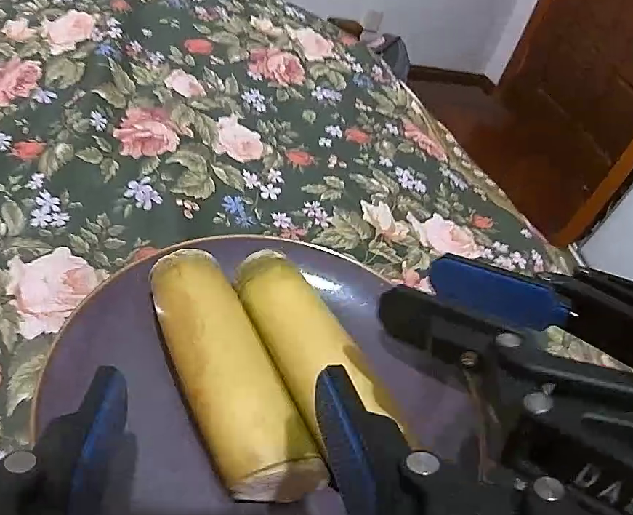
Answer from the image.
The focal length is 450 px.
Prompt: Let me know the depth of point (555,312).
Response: 14.8 cm

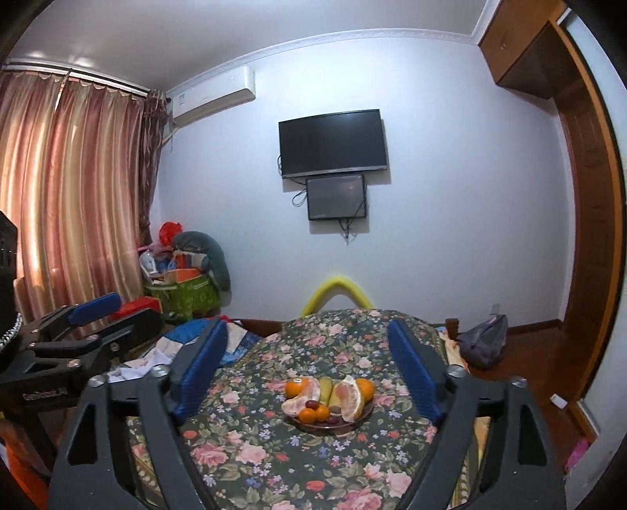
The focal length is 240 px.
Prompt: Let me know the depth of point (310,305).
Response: 175.7 cm

